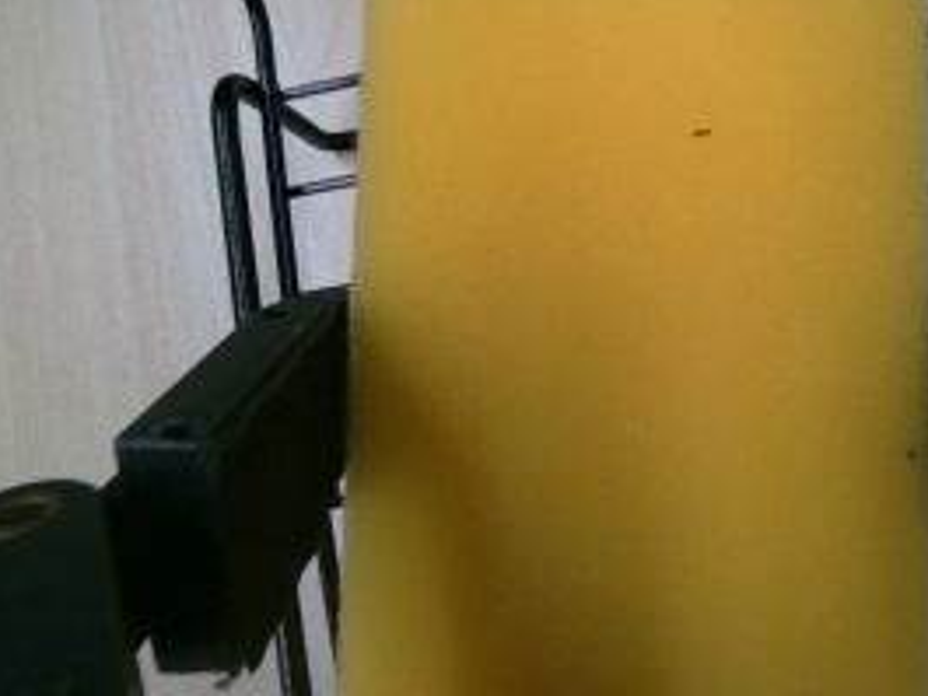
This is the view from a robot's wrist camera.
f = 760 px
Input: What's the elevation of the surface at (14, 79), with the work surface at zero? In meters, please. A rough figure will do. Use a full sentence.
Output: Relative to the work surface, the height of the surface at (14, 79) is 0.00 m.
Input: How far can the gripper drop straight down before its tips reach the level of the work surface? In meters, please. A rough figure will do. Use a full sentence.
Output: The fingertips are 0.04 m off the work surface.
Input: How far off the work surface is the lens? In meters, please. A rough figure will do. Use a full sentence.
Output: The camera is 0.16 m above the work surface.
